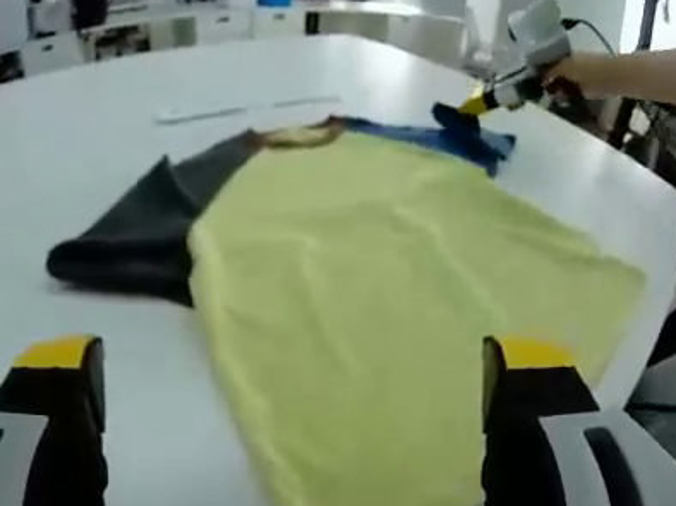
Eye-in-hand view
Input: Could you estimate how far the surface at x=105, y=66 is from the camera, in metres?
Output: 0.693 m.
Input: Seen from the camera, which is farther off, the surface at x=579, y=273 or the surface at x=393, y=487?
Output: The surface at x=579, y=273.
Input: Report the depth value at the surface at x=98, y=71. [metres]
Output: 0.661 m.
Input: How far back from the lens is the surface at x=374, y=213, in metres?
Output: 0.319 m.
